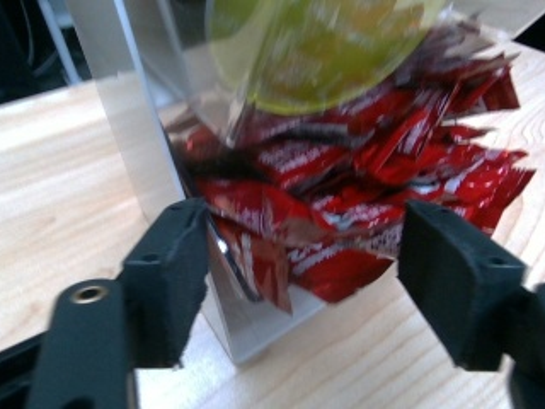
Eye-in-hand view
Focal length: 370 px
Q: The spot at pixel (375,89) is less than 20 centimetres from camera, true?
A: yep
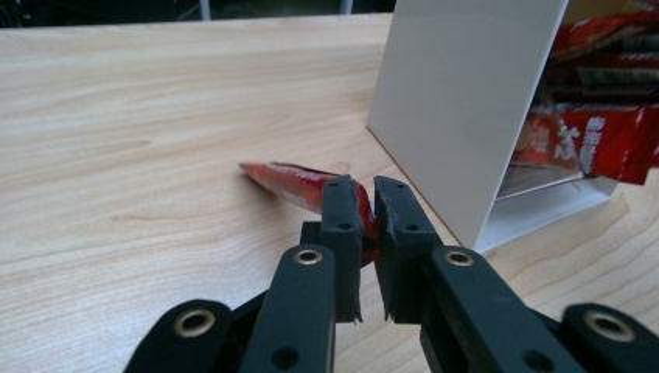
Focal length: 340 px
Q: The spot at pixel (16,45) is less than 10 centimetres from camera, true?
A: nope
